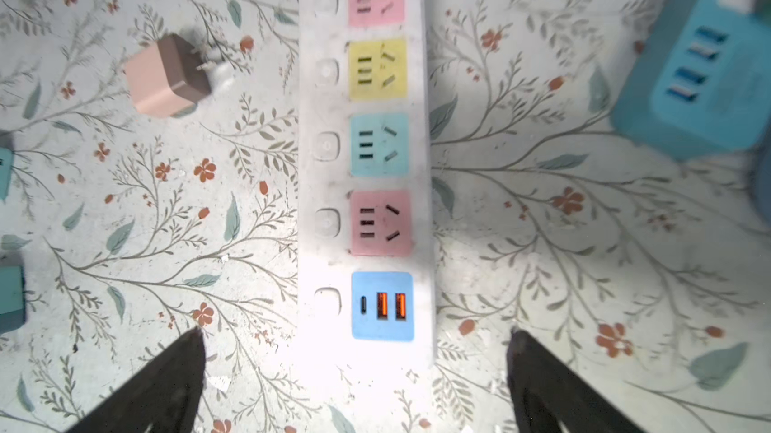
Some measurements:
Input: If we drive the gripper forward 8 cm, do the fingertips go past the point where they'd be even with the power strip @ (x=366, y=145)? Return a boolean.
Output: False
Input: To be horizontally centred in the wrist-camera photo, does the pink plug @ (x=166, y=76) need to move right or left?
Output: Right.
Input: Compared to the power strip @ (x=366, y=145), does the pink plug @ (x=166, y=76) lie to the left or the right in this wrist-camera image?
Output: Left.
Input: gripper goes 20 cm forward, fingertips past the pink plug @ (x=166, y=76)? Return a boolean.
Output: True
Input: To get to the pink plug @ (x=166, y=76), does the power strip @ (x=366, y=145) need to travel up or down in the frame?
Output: Up.
